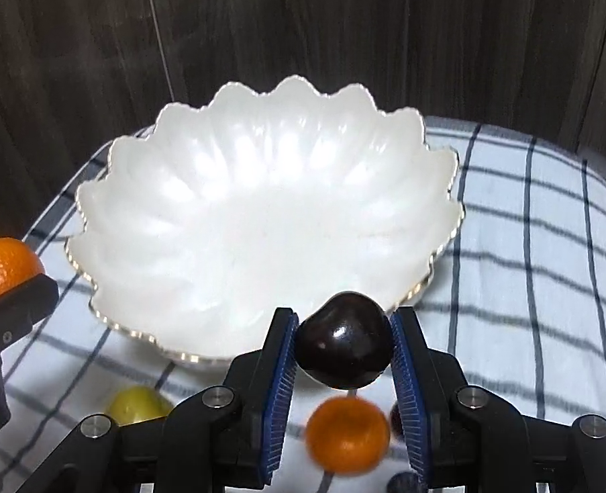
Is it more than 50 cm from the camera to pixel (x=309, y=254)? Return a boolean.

false

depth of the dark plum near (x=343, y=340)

10.7 cm

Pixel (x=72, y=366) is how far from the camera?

25.9 cm

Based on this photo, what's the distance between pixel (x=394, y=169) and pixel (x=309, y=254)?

10.0 cm

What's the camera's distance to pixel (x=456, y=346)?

24.8 cm

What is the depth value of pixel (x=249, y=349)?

25.3 cm

